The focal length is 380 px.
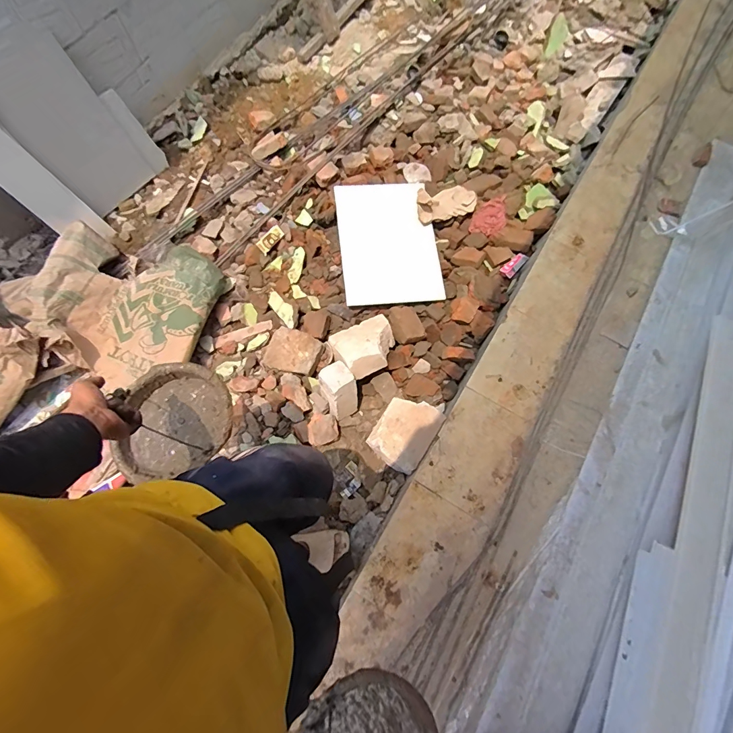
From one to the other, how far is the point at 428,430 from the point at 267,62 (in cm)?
226.5

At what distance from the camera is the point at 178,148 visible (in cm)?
192.5

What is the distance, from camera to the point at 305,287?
1.65 metres

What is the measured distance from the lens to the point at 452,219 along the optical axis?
181.2 cm

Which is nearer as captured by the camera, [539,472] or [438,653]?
[438,653]

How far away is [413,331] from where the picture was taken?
5.055 ft

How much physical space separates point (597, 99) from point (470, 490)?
7.612 feet

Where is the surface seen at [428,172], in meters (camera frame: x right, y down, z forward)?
(0.307, -0.958, 1.898)

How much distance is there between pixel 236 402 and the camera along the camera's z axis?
145.3cm

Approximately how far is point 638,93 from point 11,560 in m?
2.90

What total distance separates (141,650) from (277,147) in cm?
209.0

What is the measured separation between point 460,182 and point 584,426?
1290mm

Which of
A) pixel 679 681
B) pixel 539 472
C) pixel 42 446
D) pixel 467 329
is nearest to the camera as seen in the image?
pixel 42 446

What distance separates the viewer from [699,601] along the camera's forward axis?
967 mm

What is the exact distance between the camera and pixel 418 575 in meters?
1.27

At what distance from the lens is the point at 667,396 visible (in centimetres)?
143.8

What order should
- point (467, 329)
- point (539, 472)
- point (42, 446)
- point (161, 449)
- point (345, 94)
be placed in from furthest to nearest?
point (345, 94)
point (467, 329)
point (539, 472)
point (161, 449)
point (42, 446)

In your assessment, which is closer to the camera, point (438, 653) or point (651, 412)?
point (438, 653)

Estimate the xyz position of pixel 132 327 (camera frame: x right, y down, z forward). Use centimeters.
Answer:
(-88.2, -14.6, 145.0)

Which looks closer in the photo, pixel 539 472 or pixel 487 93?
pixel 539 472

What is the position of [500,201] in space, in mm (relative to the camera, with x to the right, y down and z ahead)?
(651, -801, 1865)

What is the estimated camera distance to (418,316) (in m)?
1.64

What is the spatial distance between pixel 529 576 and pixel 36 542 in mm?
1396
